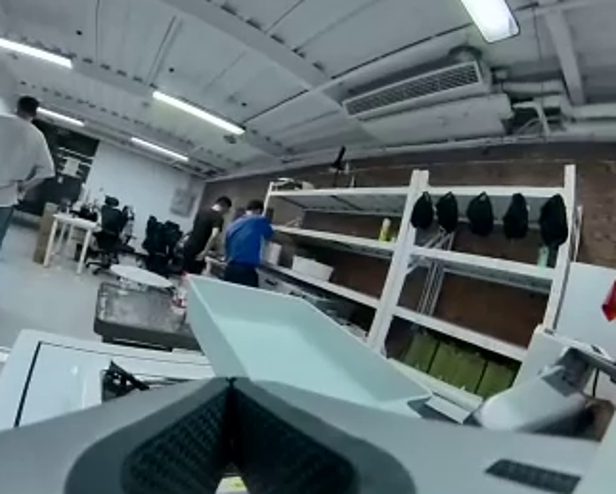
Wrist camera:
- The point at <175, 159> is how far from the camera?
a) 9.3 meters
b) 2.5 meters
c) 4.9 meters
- c
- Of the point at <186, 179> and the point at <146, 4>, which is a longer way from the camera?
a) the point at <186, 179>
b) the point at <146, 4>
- a
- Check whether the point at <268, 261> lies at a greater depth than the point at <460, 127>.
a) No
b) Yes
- b
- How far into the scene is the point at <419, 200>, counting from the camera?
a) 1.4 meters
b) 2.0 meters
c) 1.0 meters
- b
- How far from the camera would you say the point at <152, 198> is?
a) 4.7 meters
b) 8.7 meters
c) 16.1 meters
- a
